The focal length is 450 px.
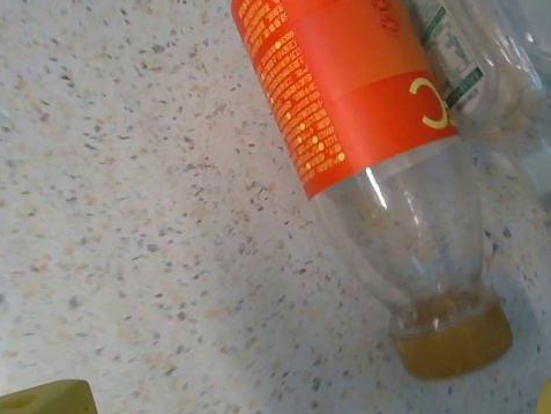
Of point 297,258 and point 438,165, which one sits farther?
point 297,258

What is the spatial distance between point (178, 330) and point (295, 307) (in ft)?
0.151

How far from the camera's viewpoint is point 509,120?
0.169m

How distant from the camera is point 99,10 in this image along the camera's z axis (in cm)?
20.2

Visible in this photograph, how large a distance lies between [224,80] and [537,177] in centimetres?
13.4

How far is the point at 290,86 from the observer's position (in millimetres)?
147

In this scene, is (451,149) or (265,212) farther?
(265,212)

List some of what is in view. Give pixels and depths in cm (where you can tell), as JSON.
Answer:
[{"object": "table", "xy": [110, 206], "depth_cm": 18.3}, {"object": "clear green-capped bottle", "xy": [538, 20]}, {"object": "orange-label bottle", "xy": [342, 66], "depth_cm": 13.9}]

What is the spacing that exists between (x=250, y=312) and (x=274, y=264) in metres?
0.021

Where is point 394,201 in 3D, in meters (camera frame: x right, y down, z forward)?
(0.038, -0.002, 0.143)

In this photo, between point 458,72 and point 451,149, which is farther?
point 458,72

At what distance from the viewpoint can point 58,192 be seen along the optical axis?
7.21 inches

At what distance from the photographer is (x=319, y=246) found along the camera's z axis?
0.185m

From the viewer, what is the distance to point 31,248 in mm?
178

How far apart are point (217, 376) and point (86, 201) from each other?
8.5 centimetres

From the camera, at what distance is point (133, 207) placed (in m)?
0.184

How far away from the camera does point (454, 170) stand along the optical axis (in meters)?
0.142

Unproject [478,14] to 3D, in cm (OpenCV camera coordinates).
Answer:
(7.7, -7.2, 16.9)
